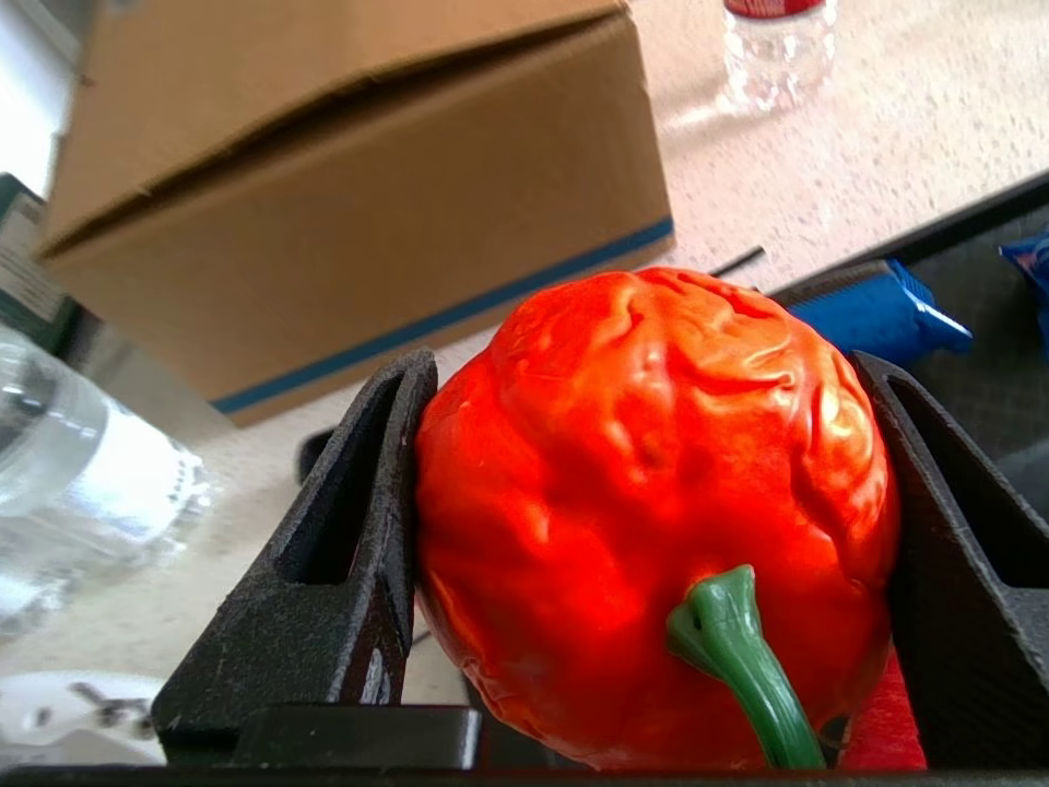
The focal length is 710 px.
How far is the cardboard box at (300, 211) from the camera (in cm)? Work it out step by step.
Actual size ~ 29.3 cm
Edge pixels: (50, 211), (669, 211)
Size in the image = 669 - 50 = 619 px
Distance = focal length * actual size / size in the image = 710 * 29.3 / 619 = 33.6 cm
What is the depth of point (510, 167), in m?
0.336
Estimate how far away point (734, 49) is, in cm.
44.1
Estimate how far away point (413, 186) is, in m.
0.326
